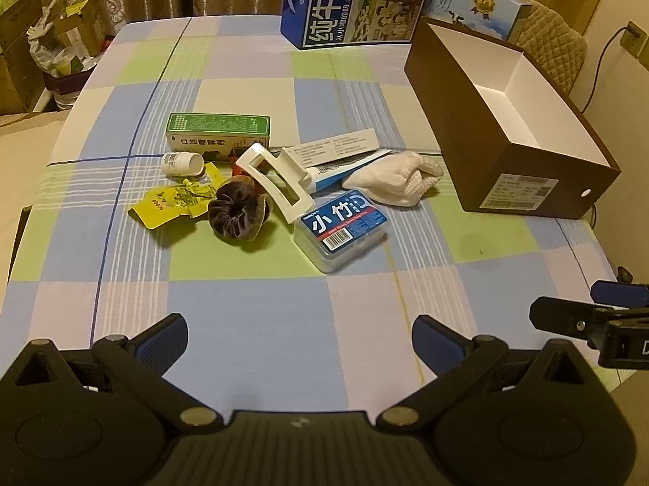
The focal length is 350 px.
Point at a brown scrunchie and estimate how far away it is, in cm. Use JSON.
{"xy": [237, 213], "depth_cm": 33.3}
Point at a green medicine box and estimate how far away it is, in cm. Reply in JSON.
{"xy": [214, 136], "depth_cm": 35.6}
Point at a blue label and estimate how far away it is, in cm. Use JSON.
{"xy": [348, 217], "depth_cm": 33.2}
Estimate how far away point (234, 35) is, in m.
0.59
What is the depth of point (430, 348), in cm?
12.1
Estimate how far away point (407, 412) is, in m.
0.06
